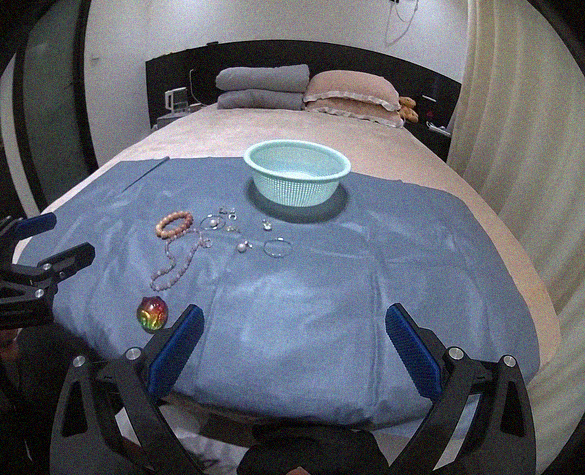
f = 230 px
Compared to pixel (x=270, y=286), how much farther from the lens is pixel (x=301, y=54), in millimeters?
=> 1047
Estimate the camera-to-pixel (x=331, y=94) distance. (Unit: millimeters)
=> 1255
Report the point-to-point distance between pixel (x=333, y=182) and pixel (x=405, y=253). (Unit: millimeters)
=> 175
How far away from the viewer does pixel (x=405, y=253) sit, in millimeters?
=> 348
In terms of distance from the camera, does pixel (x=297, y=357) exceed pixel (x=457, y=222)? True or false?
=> false
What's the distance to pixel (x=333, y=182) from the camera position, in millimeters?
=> 381
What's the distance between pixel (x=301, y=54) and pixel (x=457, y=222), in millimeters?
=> 1746
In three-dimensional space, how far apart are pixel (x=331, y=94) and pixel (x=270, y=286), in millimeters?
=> 1459
